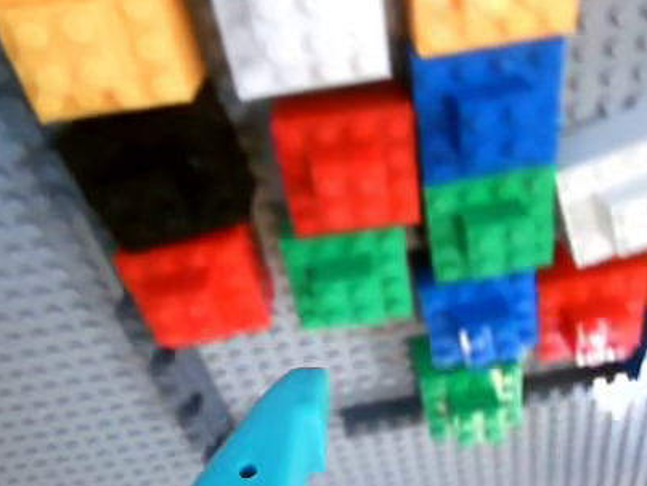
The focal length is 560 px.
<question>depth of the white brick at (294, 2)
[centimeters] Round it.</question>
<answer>Maybe 10 cm.</answer>
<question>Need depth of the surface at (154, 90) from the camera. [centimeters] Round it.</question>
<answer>Estimated at 11 cm.</answer>
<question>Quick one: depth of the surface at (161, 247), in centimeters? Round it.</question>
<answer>13 cm.</answer>
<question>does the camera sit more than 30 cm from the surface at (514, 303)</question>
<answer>No.</answer>
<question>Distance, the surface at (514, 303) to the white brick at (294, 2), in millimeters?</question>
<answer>Roughly 89 mm.</answer>
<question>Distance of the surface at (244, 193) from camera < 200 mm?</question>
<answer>Yes.</answer>
